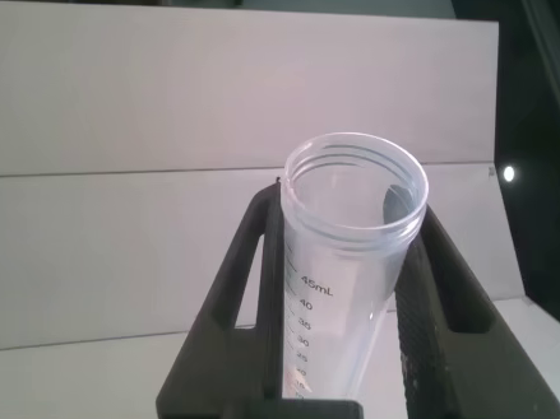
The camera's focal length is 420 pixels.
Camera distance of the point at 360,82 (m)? Maybe 1.14 m.
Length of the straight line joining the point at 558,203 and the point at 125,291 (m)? Approximately 3.14 m.
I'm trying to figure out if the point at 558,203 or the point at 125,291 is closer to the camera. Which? The point at 125,291 is closer to the camera.
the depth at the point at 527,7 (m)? I'd estimate 3.24 m.
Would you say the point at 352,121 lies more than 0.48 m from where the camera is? Yes
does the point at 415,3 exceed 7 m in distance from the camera No
